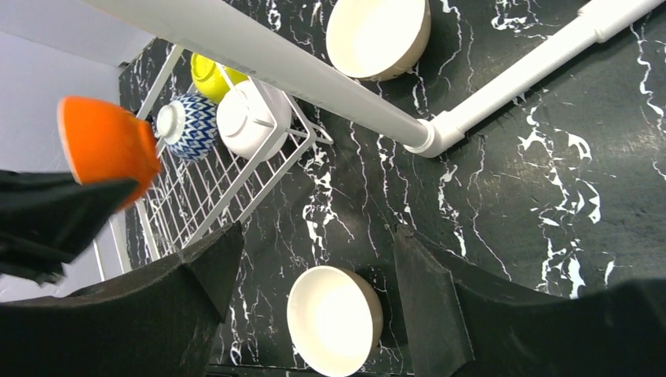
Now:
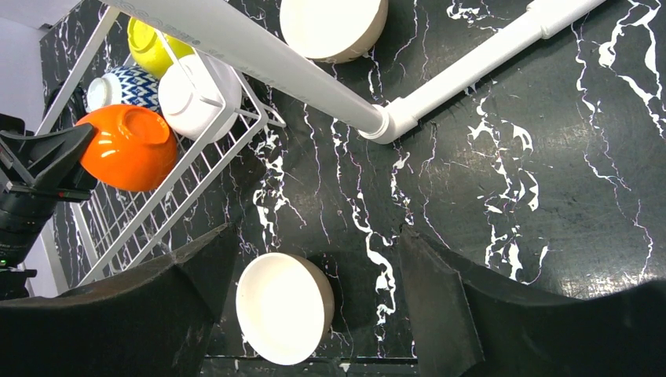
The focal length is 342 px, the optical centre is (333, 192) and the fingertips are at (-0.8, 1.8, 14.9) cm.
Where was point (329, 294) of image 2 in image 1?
[378, 308]
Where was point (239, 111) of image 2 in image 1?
[289, 131]
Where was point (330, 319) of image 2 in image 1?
[378, 333]
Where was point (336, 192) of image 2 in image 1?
[383, 206]
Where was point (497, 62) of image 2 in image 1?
[548, 69]
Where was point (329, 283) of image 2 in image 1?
[377, 297]
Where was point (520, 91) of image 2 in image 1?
[574, 98]
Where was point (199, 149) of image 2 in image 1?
[253, 168]
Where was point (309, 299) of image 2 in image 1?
[357, 312]
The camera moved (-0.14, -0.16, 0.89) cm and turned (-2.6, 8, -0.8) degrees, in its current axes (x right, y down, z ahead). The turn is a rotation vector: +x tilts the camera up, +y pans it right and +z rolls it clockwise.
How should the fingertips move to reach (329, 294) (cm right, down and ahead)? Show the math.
In image 1: (378, 308)
Lens distortion: small
Corrected for the turn = (378, 308) rotated by (2.6, -8, 0.8) degrees = (328, 290)
Shift in y = 290 - 294 = -4 px, too small to triangulate
Depth ≈ 35.7 cm
Right of the camera ≈ -0.4 cm
Down from the camera ≈ 10.8 cm
From the fingertips = (right, down, depth) - fingertips = (-0.4, 10.8, 35.7) - (-0.8, 1.8, 14.9) = (0.4, 9.0, 20.8) cm
Would closing now pinch that exact spot? no
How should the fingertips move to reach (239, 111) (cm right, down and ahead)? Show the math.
In image 1: (289, 131)
Lens distortion: small
Corrected for the turn = (289, 131) rotated by (2.6, -8, 0.8) degrees = (240, 112)
Shift in x = 240 - 239 = 1 px, too small to triangulate
Depth ≈ 36.2 cm
Right of the camera ≈ -10.1 cm
Down from the camera ≈ -8.5 cm
From the fingertips = (right, down, depth) - fingertips = (-10.1, -8.5, 36.2) - (-0.8, 1.8, 14.9) = (-9.3, -10.3, 21.3) cm
Would closing now pinch that exact spot? no
